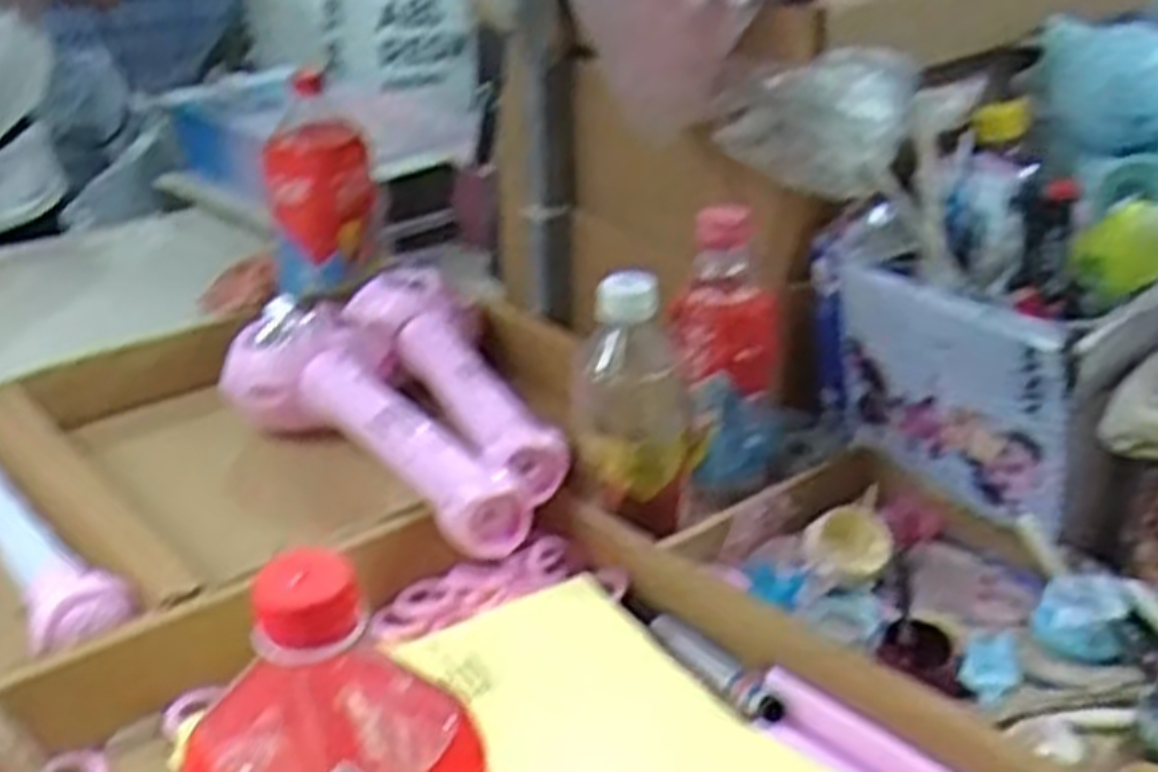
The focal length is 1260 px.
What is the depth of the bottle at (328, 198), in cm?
111.4
